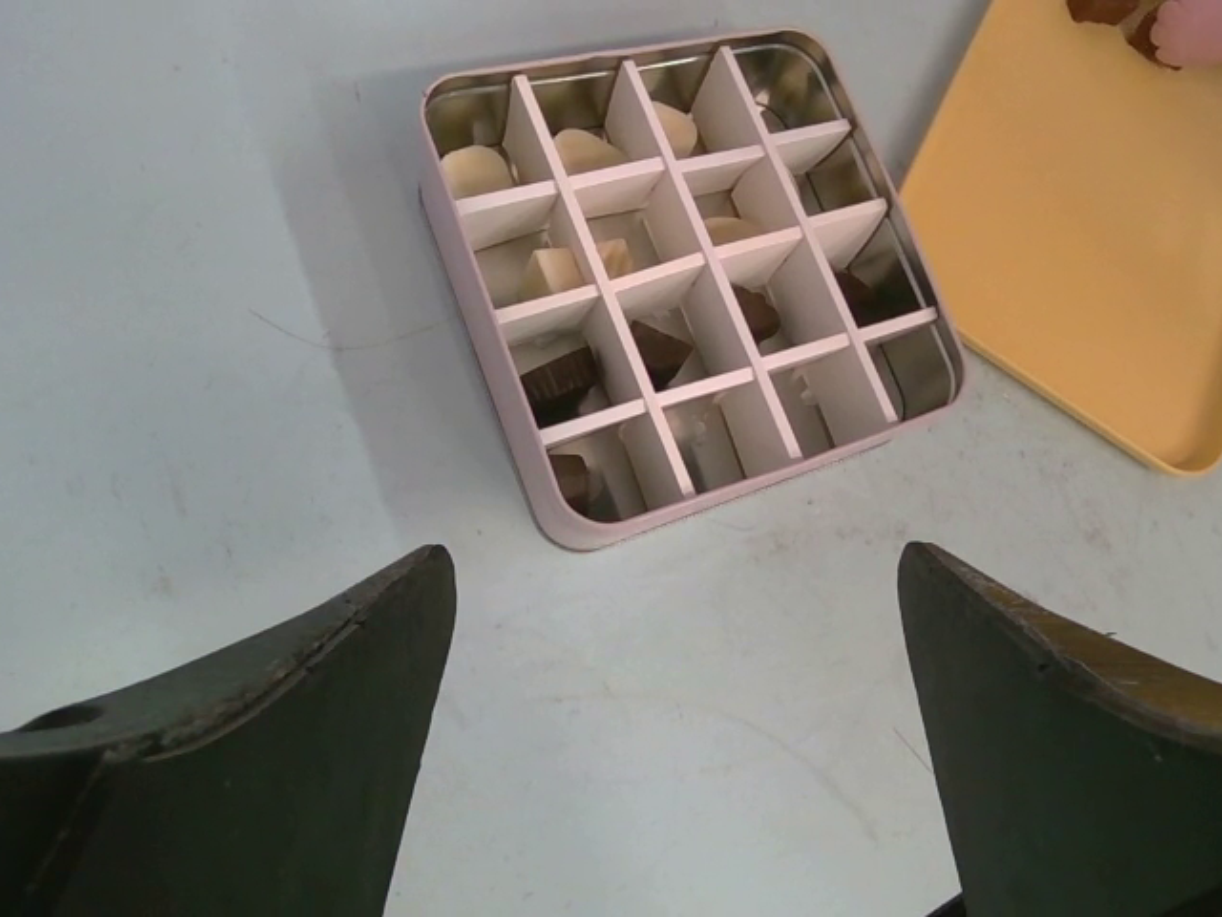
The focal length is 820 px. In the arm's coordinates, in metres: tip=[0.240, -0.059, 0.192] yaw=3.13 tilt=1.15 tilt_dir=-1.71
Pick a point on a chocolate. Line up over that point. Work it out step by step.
Chocolate: pixel (560, 381)
Going straight down, the gripper lands at: (554, 621)
Offset right in the image: about -0.004 m
Offset up in the image: about 0.091 m
Image right, in the arm's axes = (cos(yaw), sin(yaw)) = (cos(3.13), sin(3.13)) = (-1.000, 0.012)
Image up, in the arm's axes = (-sin(yaw), cos(yaw)) = (-0.012, -1.000)
Move = offset right * image right + offset up * image up = -0.004 * (-1.000, 0.012) + 0.091 * (-0.012, -1.000) = (0.003, -0.091) m
Goal = tip + move = (0.240, -0.059) + (0.003, -0.091) = (0.243, -0.150) m
Distance to move = sqrt(0.003^2 + (-0.091)^2) = 0.091 m
Lined up before the move (within 0.02 m)? 0.091 >= 0.02, so no
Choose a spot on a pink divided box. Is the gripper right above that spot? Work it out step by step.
Pink divided box: pixel (757, 214)
Going straight down, the gripper lands at: (554, 621)
Offset right in the image: about 0.080 m
Offset up in the image: about 0.176 m
Image right, in the arm's axes = (cos(yaw), sin(yaw)) = (cos(3.13), sin(3.13)) = (-1.000, 0.012)
Image up, in the arm's axes = (-sin(yaw), cos(yaw)) = (-0.012, -1.000)
Move = offset right * image right + offset up * image up = 0.080 * (-1.000, 0.012) + 0.176 * (-0.012, -1.000) = (-0.082, -0.175) m
Goal = tip + move = (0.240, -0.059) + (-0.082, -0.175) = (0.158, -0.234) m
Distance to move = sqrt((-0.082)^2 + (-0.175)^2) = 0.193 m
Lined up (within 0.02 m)? 0.193 >= 0.02, so no
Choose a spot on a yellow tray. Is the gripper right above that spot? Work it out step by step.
Yellow tray: pixel (1106, 170)
Going straight down, the gripper lands at: (554, 621)
Offset right in the image: about 0.306 m
Offset up in the image: about 0.257 m
Image right, in the arm's axes = (cos(yaw), sin(yaw)) = (cos(3.13), sin(3.13)) = (-1.000, 0.012)
Image up, in the arm's axes = (-sin(yaw), cos(yaw)) = (-0.012, -1.000)
Move = offset right * image right + offset up * image up = 0.306 * (-1.000, 0.012) + 0.257 * (-0.012, -1.000) = (-0.309, -0.253) m
Goal = tip + move = (0.240, -0.059) + (-0.309, -0.253) = (-0.069, -0.312) m
Distance to move = sqrt((-0.309)^2 + (-0.253)^2) = 0.399 m
Lined up (within 0.02 m)? 0.399 >= 0.02, so no
